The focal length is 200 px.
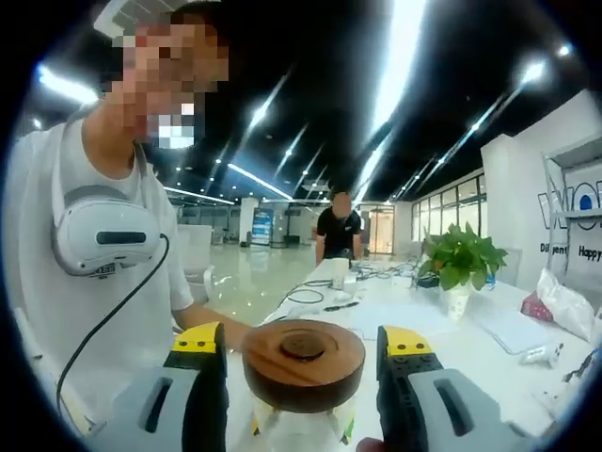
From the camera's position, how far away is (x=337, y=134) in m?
3.307

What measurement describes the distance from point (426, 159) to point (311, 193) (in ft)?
10.949

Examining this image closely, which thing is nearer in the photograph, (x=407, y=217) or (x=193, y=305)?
(x=193, y=305)

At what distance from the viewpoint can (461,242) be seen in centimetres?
55.8

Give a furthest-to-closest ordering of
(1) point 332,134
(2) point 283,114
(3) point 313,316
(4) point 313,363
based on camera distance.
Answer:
(1) point 332,134, (2) point 283,114, (3) point 313,316, (4) point 313,363

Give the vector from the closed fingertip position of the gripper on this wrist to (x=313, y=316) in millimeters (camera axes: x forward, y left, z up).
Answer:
(410, -6, -191)

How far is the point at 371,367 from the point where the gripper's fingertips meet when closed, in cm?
28.0

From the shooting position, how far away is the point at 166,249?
302 millimetres

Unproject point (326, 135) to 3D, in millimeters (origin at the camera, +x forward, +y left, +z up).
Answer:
(3380, -353, 1753)

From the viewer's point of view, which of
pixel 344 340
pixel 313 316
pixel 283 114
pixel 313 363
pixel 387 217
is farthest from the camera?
pixel 387 217

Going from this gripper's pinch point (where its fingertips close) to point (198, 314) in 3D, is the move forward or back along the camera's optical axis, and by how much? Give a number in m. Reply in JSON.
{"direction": "forward", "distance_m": 0.249}

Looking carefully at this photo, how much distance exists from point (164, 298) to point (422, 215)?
642.5cm

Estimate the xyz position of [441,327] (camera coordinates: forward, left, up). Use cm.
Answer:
(41.4, -36.8, -26.6)

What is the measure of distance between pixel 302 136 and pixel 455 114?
275.4 centimetres

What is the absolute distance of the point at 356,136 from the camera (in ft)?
10.723

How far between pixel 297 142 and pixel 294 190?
1.958 meters

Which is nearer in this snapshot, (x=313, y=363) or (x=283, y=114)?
(x=313, y=363)

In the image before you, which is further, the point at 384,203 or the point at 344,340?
the point at 384,203

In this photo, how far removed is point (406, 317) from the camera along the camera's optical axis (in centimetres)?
50.8

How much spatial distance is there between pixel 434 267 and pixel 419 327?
313 mm

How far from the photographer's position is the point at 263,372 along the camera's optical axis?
0.082 metres

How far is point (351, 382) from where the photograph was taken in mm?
82

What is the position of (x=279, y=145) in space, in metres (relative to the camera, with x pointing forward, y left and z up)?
(3.865, 0.575, 1.763)

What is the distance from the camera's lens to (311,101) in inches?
96.40

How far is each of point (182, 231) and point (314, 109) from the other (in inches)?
98.33

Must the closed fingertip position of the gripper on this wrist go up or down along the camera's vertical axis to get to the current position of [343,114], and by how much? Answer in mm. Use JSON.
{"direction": "up", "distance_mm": 1848}

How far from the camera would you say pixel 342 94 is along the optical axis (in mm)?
2235
